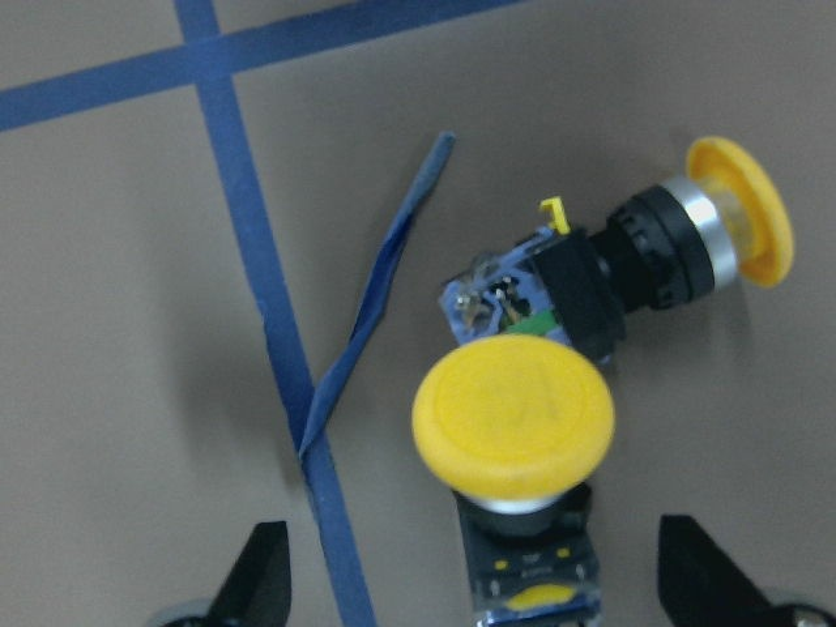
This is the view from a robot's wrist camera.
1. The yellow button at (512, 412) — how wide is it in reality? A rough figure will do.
It's about 4 cm across.
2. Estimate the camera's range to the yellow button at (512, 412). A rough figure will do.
11 cm or so.
